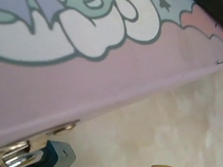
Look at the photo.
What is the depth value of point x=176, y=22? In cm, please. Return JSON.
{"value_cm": 8.1}
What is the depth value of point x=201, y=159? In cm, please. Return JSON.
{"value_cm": 19.7}
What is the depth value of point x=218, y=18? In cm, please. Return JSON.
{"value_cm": 10.3}
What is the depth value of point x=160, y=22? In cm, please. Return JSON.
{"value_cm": 7.5}
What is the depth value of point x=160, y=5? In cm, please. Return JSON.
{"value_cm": 7.9}
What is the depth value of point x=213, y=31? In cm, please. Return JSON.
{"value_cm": 9.5}
